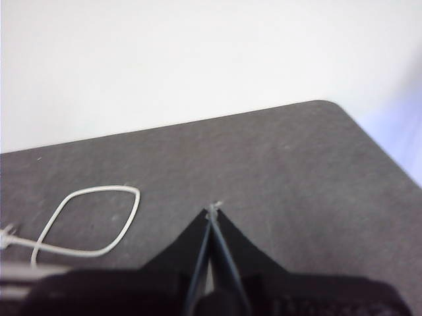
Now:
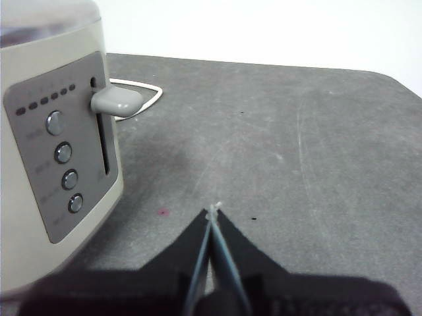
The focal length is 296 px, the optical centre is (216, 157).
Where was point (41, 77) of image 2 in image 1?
out of view
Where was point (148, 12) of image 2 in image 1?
[103, 100]
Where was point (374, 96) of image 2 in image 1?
[324, 141]
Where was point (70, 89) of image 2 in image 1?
out of view
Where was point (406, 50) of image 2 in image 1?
[347, 76]
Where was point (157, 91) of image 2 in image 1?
[135, 194]
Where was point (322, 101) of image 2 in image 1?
[281, 163]
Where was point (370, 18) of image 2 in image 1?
[310, 59]
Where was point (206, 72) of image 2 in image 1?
[172, 146]
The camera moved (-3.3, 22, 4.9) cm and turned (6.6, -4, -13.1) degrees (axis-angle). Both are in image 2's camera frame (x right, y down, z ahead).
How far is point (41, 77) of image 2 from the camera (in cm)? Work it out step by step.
Match in image 1: out of view, so can't triangulate
Depth ≈ 15.5 cm
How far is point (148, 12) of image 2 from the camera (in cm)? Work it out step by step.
Match in image 1: (103, 100)
Lens distortion: small
Without the rotation = (103, 100) rotated by (-6.6, 4, 13.1) degrees = (139, 115)
Parallax in y = 115 − 12 = 103 px
Pixels from centre = 115 − 157 = -42 px
Depth = (focal length × move down − pixels from centre × move ahead) / parallax = (296 × 22 − (-42) × 4.9) / 103 = (6512 − (-205.8)) / 103 = 6717.8 / 103 = 65.2 cm
